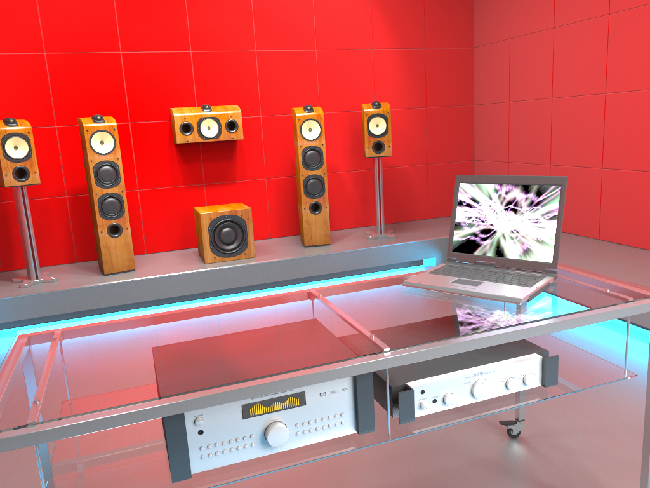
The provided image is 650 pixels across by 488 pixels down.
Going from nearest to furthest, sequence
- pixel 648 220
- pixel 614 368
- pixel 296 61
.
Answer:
pixel 614 368 → pixel 648 220 → pixel 296 61

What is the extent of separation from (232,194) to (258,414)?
353 cm

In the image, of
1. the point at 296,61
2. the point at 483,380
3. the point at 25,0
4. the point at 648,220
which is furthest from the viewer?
the point at 296,61

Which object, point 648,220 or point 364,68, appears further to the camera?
point 364,68

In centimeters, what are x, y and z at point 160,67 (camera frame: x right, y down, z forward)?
(-122, -131, 418)

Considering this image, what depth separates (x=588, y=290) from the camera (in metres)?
1.47

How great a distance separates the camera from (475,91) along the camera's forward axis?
16.8ft

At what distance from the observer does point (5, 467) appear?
2.05 metres

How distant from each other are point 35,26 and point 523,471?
4.00 m

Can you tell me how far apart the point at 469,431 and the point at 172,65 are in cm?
337

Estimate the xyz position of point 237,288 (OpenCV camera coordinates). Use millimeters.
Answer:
(-631, 324, 4072)

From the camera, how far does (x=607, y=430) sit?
6.78 feet

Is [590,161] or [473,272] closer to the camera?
[473,272]

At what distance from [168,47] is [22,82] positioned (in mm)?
1029

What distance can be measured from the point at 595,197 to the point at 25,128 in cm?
381

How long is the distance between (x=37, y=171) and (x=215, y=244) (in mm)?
1207

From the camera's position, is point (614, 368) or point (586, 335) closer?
point (614, 368)

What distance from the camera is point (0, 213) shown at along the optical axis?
398cm

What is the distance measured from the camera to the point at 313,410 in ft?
3.87

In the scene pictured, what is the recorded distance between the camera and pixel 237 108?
13.9ft

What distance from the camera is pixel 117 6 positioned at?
4.01m

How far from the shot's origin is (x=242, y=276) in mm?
3859

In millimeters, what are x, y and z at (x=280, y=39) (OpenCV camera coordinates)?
(-353, -1616, 4444)
